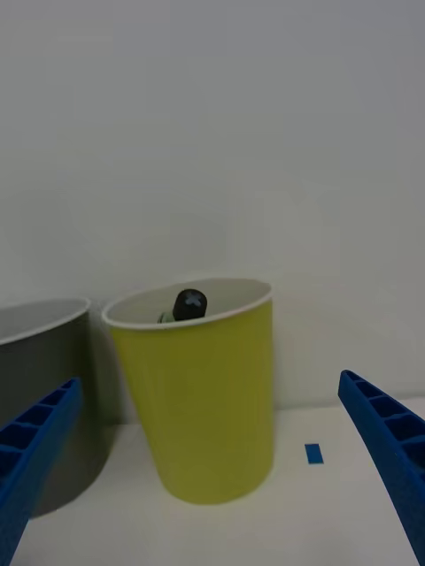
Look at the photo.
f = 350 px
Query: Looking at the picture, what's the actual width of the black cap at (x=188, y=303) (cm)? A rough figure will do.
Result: 3 cm
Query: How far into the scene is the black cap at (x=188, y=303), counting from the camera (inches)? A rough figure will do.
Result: 13 in
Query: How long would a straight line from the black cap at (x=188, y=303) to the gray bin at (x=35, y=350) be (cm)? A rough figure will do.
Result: 18 cm
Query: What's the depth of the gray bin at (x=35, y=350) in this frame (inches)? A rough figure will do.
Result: 15 in
